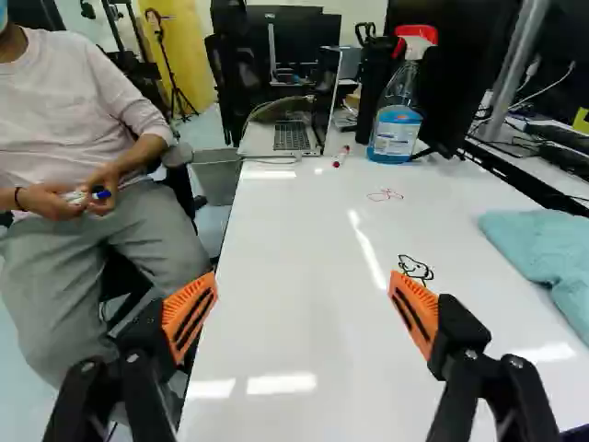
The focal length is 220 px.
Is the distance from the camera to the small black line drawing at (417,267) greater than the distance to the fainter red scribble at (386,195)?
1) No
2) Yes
1)
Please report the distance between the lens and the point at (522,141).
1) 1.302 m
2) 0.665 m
2)
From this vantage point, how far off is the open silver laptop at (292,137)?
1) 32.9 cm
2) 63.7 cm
2)
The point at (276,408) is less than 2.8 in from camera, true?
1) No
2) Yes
1)
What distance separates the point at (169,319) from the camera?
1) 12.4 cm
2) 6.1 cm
1)
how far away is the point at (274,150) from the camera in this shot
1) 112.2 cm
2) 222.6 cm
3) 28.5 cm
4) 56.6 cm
4)
